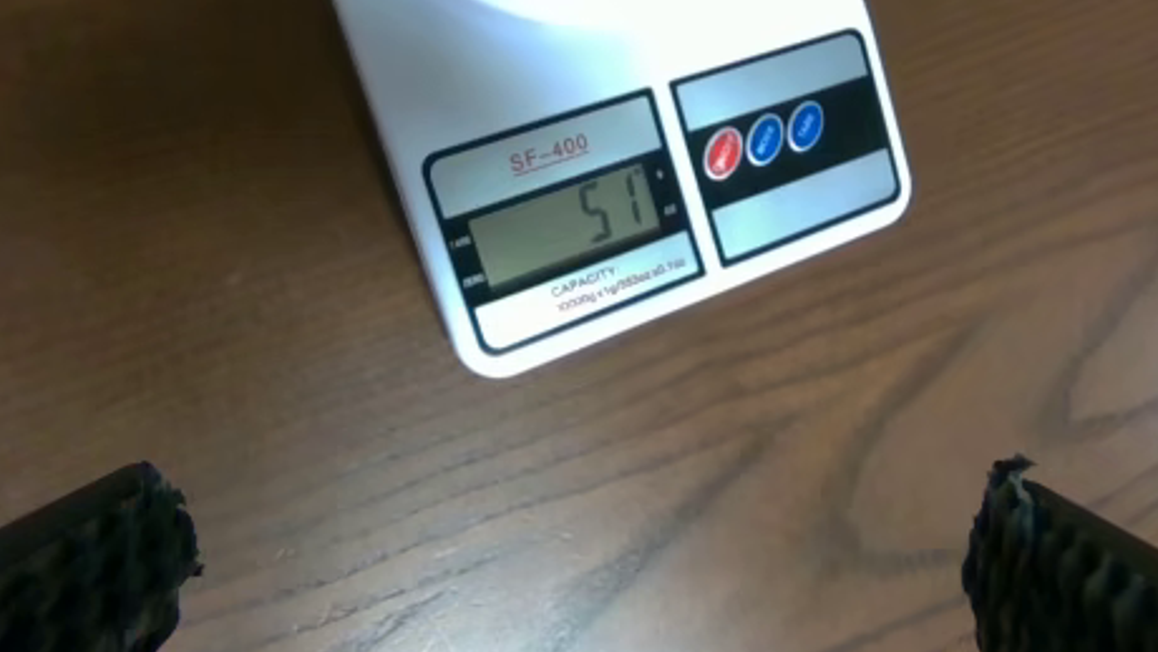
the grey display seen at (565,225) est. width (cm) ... 1.9
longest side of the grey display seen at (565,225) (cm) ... 5.1
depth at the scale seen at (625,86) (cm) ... 22.5
